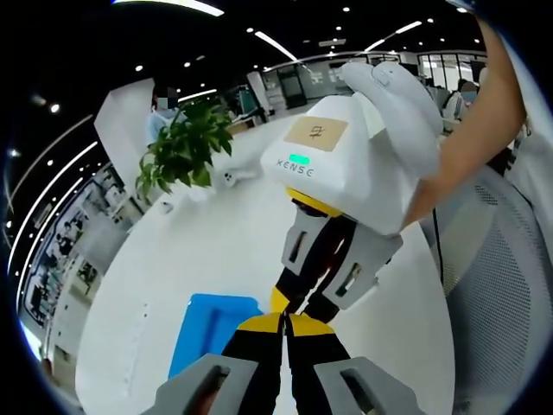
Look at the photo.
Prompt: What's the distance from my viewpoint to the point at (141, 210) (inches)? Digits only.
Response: 107.6

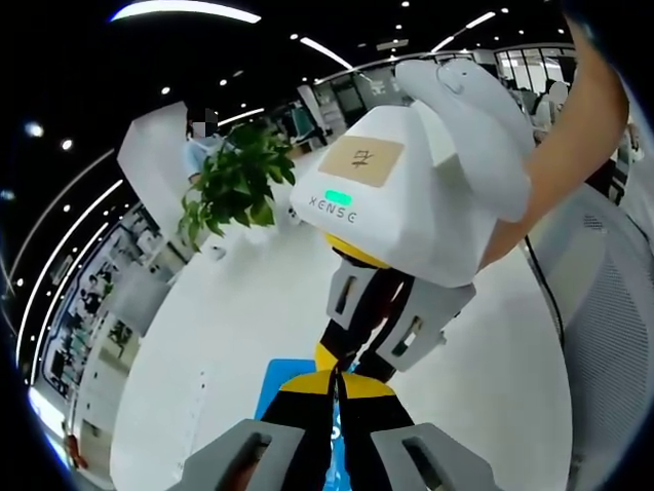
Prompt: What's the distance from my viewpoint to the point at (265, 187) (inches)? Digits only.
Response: 20.9

